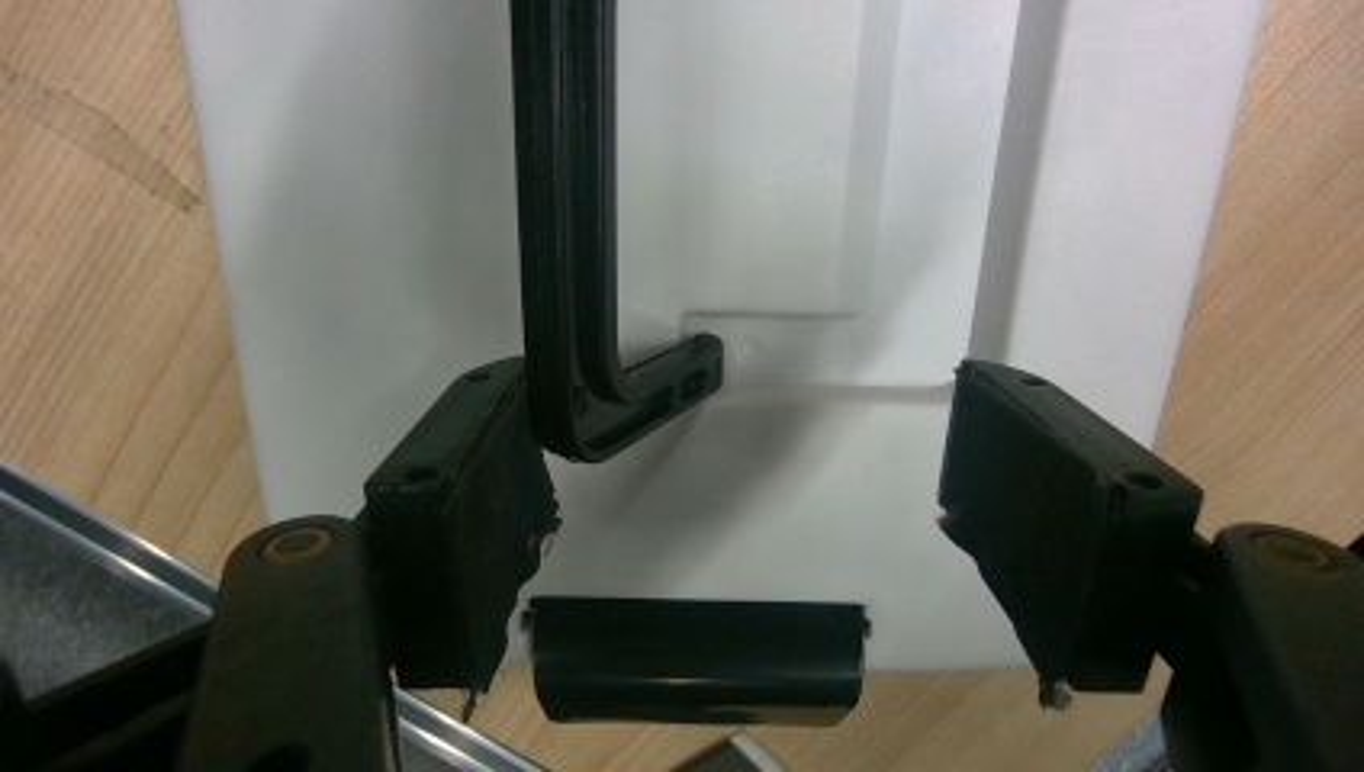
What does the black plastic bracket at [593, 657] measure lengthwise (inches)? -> 2.6 in end to end.
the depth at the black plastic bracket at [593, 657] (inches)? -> I'd say 5.6 in.
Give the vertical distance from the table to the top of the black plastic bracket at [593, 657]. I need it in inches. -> It reaches 1.3 in.
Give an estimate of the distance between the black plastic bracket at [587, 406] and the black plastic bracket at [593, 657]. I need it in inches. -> The distance is about 2.7 in.
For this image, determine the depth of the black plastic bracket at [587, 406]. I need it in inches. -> Its depth is about 4.0 in.
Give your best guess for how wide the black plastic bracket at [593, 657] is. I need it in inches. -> It measures about 1.0 in.
